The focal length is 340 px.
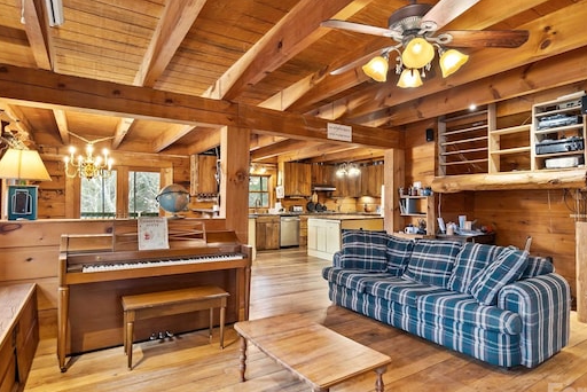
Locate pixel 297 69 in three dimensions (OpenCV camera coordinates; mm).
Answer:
(41, -1226, 3342)

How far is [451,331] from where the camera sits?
2.66 metres

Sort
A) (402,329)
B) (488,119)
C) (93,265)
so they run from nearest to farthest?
(93,265), (402,329), (488,119)

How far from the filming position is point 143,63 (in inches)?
120

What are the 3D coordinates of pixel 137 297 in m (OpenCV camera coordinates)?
(-1.24, 0.81, 2.69)

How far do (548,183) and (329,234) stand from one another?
4.07 m

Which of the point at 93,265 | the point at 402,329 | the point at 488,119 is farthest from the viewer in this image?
the point at 488,119

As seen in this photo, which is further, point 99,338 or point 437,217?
point 437,217

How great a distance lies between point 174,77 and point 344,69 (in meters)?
1.82

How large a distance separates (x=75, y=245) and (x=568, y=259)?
513 cm

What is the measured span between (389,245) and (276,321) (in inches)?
79.8

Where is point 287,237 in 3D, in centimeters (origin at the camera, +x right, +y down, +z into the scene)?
(-15, 103, 831)

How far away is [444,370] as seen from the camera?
242 centimetres

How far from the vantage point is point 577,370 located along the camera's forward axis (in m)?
2.39

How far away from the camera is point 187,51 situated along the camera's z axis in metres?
2.88

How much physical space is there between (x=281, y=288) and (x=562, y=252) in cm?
351

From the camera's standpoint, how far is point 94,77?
342cm

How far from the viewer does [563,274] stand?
401cm

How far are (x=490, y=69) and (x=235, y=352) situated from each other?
3.28m

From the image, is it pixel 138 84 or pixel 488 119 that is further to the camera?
pixel 488 119

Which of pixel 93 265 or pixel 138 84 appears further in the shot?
pixel 138 84

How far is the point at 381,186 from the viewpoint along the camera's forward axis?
818 cm

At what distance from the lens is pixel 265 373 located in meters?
2.39
